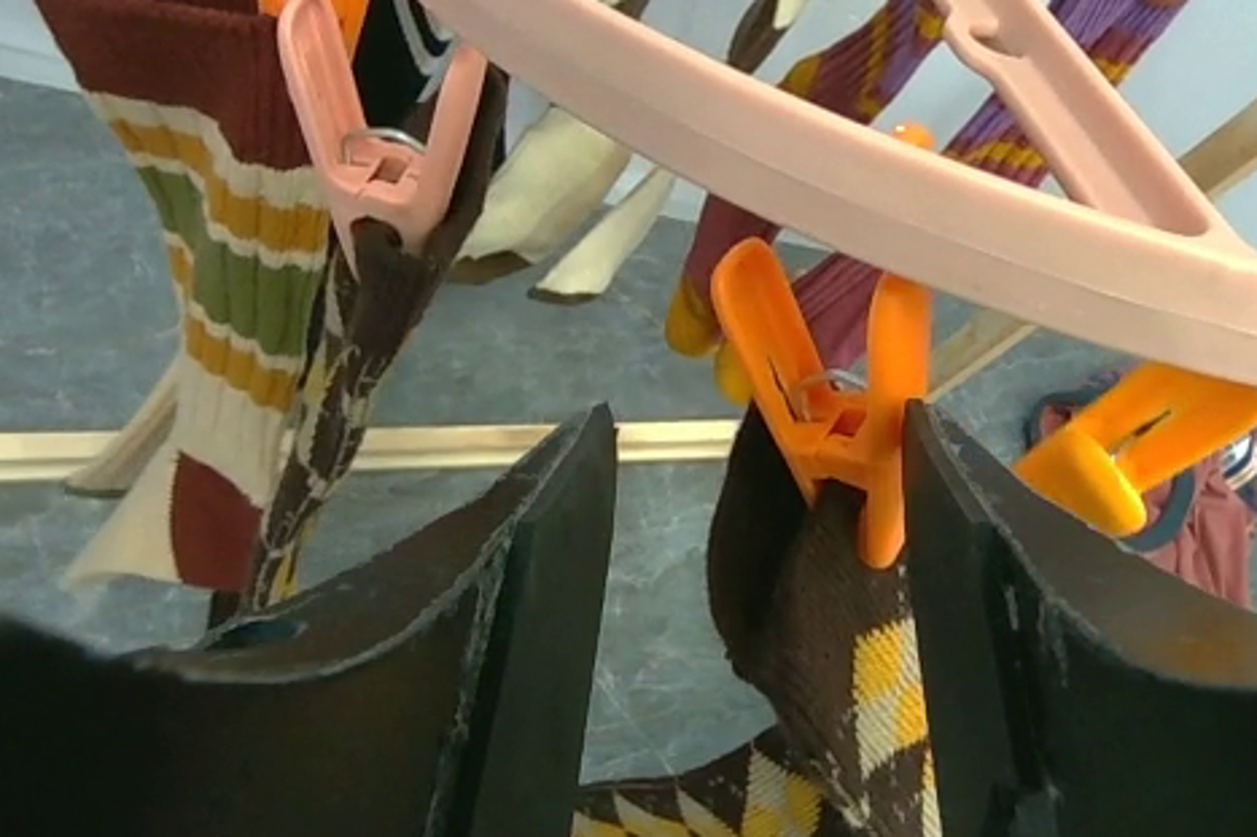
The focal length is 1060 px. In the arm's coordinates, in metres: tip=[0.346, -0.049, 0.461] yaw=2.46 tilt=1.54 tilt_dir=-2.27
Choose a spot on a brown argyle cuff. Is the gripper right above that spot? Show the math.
Brown argyle cuff: pixel (795, 593)
Where the gripper would land: (757, 431)
Gap right in the picture ≈ 0.025 m
Gap up in the picture ≈ -0.007 m
Picture right, in the arm's axes = (cos(yaw), sin(yaw)) = (cos(2.46), sin(2.46)) = (-0.777, 0.630)
Picture up, in the arm's axes = (-sin(yaw), cos(yaw)) = (-0.630, -0.777)
Move = gap right * picture right + gap up * picture up = 0.025 * (-0.777, 0.630) + (-0.007) * (-0.630, -0.777) = (-0.015, 0.021) m
New position = tip + move = (0.346, -0.049) + (-0.015, 0.021) = (0.331, -0.028) m
Length of the move = sqrt((-0.015)^2 + 0.021^2) = 0.026 m
Lined up (within 0.02 m)? 0.026 >= 0.02, so no
